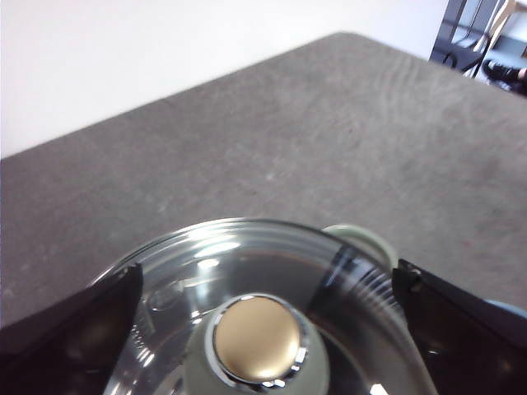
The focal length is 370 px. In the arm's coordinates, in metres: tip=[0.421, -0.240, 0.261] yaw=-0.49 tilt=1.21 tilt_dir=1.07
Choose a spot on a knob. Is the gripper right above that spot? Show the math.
Knob: pixel (256, 339)
Going straight down, the gripper lands at: (267, 351)
Error right in the picture ≈ -0.005 m
Error up in the picture ≈ 0.005 m
Picture right, in the arm's axes = (cos(yaw), sin(yaw)) = (cos(-0.49), sin(-0.49)) = (0.882, -0.471)
Picture up, in the arm's axes = (-sin(yaw), cos(yaw)) = (0.471, 0.882)
Move = error right * picture right + error up * picture up = -0.005 * (0.882, -0.471) + 0.005 * (0.471, 0.882) = (-0.002, 0.007) m
New position = tip + move = (0.421, -0.240) + (-0.002, 0.007) = (0.419, -0.233) m
Length of the move = sqrt((-0.002)^2 + 0.007^2) = 0.007 m
Lined up (within 0.02 m)? 0.007 < 0.02, so yes
